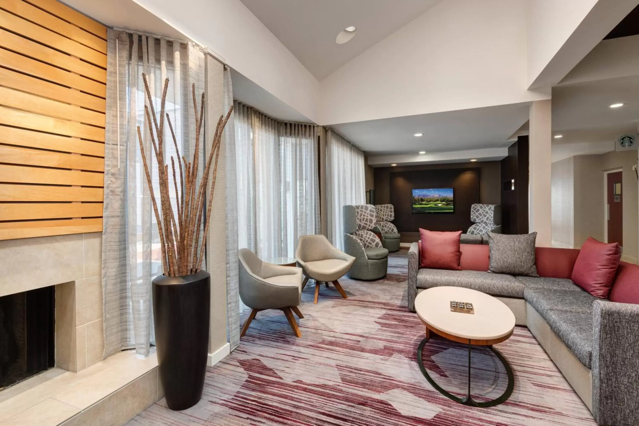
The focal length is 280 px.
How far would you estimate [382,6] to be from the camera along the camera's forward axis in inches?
136

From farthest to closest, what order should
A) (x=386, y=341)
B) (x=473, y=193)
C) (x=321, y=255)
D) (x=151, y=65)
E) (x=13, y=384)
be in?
(x=473, y=193), (x=321, y=255), (x=386, y=341), (x=151, y=65), (x=13, y=384)

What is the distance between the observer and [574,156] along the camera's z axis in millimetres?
7398

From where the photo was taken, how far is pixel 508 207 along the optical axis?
19.8 ft

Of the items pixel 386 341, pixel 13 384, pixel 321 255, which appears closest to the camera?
pixel 13 384

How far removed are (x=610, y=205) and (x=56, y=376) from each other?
10.1 m

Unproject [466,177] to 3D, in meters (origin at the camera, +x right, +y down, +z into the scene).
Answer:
(4.08, -0.99, 7.91)

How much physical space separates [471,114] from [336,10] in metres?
2.33

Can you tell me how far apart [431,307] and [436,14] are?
393 centimetres

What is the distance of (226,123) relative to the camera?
2.35m

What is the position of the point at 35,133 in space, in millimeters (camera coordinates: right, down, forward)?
(-1637, -461, 1640)

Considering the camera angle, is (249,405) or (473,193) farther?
(473,193)

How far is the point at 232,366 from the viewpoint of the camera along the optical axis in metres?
2.27

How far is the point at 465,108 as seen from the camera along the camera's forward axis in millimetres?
3822

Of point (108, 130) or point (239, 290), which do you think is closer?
point (108, 130)

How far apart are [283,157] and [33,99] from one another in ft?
9.37

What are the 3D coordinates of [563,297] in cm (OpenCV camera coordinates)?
(212, 74, 247)

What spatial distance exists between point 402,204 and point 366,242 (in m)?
3.88

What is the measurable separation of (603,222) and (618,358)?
25.3 ft

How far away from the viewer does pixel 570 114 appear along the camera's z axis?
455 cm

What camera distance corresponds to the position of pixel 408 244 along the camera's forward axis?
330 inches

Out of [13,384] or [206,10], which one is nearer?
[13,384]

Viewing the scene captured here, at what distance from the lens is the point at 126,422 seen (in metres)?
1.70
